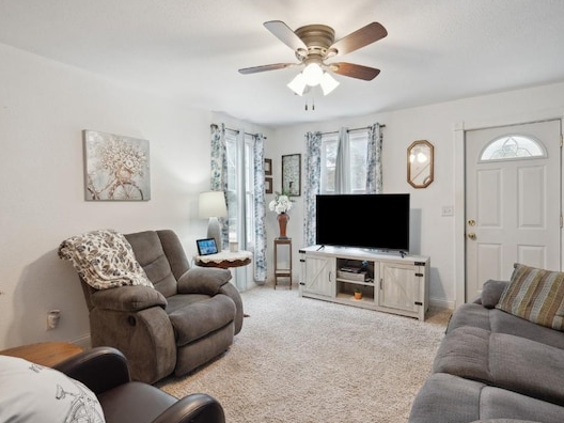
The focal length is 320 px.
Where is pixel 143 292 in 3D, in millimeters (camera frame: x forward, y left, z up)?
(2224, 971, -566)

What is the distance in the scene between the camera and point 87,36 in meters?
2.26

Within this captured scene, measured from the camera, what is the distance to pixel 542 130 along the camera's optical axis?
344 centimetres

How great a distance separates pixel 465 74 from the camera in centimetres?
304

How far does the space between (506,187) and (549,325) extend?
6.53 feet

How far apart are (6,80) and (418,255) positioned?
435 centimetres

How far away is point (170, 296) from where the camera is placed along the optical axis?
9.65 ft

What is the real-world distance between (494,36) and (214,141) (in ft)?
9.92

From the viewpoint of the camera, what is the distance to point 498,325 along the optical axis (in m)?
2.11

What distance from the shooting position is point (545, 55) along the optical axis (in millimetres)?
2659

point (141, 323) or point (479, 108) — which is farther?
point (479, 108)

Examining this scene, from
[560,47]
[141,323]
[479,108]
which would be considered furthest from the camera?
[479,108]

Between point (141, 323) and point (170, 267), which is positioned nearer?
point (141, 323)

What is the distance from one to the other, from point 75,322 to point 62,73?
2.16 m

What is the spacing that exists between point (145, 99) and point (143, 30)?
132 centimetres

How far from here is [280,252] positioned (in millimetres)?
5166

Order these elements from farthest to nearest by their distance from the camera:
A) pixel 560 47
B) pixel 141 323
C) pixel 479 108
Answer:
pixel 479 108 > pixel 560 47 > pixel 141 323

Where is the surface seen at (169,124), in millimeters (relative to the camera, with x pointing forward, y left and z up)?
(3676, 1300, 1000)

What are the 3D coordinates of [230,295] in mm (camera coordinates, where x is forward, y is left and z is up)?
(2934, 479, -772)

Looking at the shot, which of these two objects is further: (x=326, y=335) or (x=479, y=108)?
(x=479, y=108)

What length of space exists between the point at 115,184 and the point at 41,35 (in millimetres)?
1309

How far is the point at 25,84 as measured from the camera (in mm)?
2487

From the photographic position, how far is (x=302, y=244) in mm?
4959
